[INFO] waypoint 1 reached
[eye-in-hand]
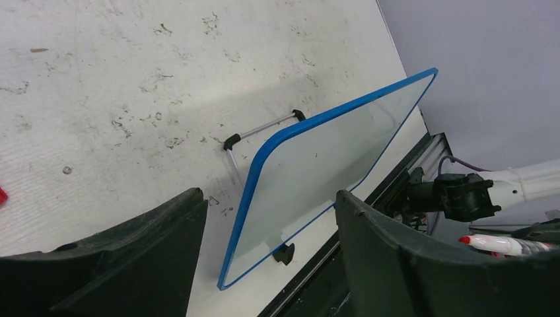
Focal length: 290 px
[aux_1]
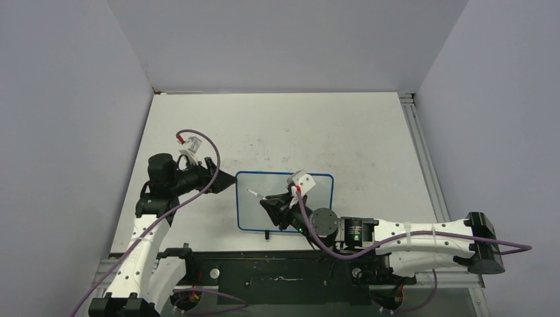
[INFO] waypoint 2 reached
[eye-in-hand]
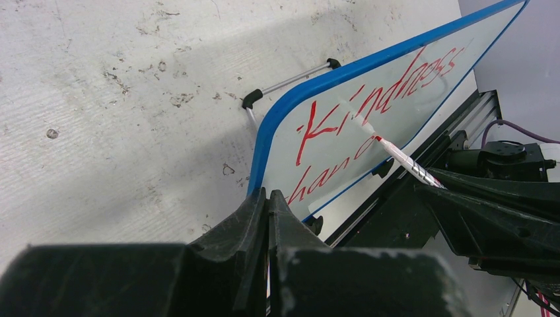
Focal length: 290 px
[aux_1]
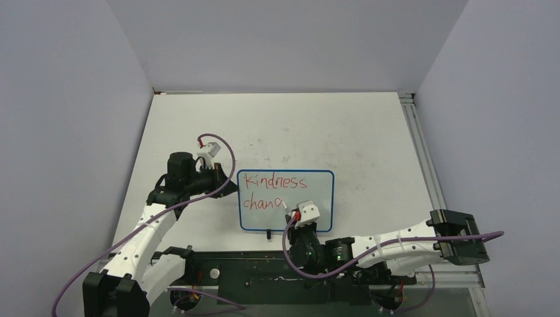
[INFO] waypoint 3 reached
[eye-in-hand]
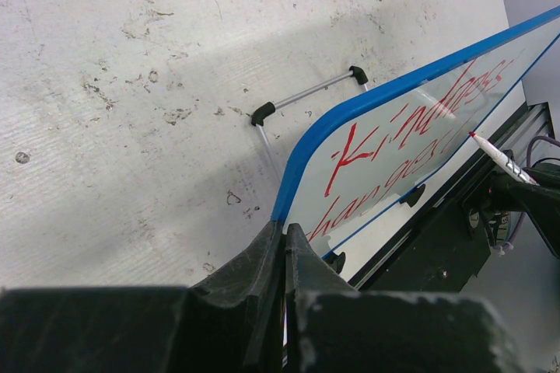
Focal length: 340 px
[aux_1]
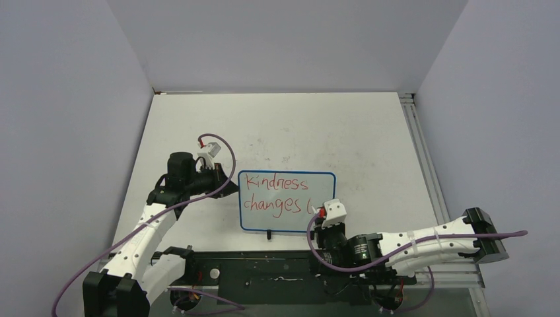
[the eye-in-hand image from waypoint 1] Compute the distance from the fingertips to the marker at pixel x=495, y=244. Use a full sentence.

Measured from the fingertips, the marker at pixel x=495, y=244 is 12.8 centimeters away.

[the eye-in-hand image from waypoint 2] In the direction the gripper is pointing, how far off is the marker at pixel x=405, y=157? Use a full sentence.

The remaining forward travel before the fingers are even with the marker at pixel x=405, y=157 is 8.2 centimeters.

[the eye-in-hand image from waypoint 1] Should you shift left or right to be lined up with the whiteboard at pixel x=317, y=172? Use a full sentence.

In the photo, the whiteboard at pixel x=317, y=172 is found to the right of the gripper.

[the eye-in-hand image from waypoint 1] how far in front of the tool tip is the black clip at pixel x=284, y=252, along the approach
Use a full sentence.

The black clip at pixel x=284, y=252 lies ahead of the gripper tips, along the gripper axis, by 5.3 centimeters.

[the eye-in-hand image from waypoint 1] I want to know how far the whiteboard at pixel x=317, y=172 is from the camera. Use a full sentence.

The camera sees the whiteboard at pixel x=317, y=172 at a depth of 26.1 centimeters.

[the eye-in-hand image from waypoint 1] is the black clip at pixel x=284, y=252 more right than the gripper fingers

yes

